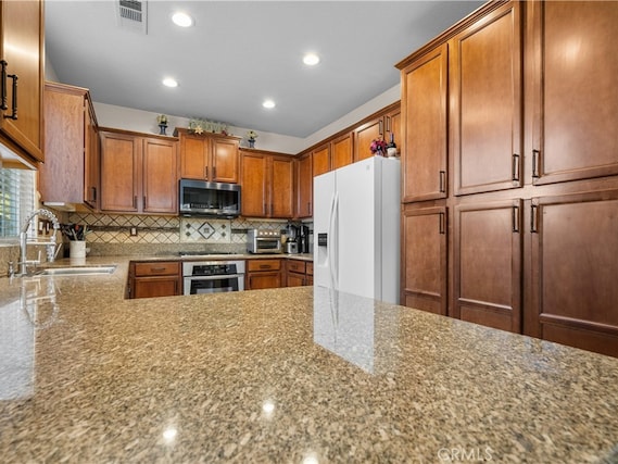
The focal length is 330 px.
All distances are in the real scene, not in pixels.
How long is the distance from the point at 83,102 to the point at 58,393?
2.81 meters

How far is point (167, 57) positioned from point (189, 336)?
2771mm

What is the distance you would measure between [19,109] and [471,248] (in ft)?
6.84

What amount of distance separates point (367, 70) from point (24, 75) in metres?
2.44

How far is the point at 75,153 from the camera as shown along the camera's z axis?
2534 mm

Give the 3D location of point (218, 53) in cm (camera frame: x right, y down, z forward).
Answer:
(-72, -143, 266)

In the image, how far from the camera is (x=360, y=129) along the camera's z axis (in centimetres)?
331

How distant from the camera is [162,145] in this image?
373 cm

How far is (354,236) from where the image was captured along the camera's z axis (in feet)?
8.16

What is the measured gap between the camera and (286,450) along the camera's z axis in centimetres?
29

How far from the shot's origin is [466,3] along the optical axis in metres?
2.09

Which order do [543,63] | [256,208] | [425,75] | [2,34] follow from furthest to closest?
[256,208] → [425,75] → [543,63] → [2,34]

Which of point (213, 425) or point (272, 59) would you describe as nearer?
point (213, 425)

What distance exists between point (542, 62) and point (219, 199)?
3.26m

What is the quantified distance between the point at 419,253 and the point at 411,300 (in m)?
0.33

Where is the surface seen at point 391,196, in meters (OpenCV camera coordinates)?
(0.60, -0.26, 2.41)

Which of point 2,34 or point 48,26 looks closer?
point 2,34

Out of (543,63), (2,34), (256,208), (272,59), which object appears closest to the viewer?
(2,34)

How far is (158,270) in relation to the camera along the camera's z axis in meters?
3.39

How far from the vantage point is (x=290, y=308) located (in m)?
0.91

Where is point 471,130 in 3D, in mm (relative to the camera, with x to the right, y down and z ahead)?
(904, -560, 1823)

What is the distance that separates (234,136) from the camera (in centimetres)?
408

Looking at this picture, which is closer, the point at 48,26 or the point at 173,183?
the point at 48,26
